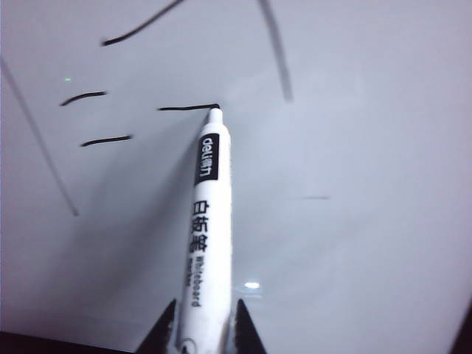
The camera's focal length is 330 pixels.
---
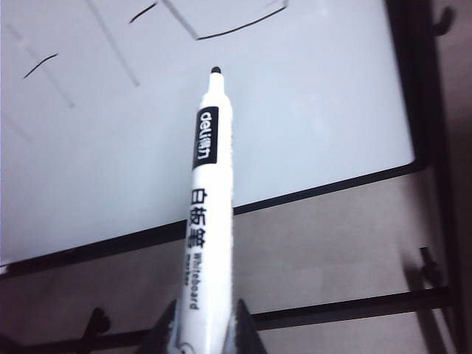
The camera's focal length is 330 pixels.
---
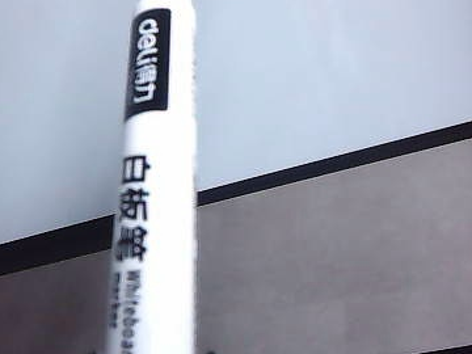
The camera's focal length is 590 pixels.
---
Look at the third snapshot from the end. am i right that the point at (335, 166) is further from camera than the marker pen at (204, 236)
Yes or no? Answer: yes
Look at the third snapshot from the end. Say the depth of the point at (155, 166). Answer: 211 millimetres
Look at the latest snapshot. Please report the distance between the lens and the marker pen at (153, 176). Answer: 108 millimetres
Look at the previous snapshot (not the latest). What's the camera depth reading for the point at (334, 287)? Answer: 1139 millimetres
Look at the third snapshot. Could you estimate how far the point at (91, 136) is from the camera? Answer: 486 millimetres
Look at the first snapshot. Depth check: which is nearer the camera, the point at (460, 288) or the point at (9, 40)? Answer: the point at (9, 40)
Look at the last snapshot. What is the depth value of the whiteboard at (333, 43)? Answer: 418 millimetres
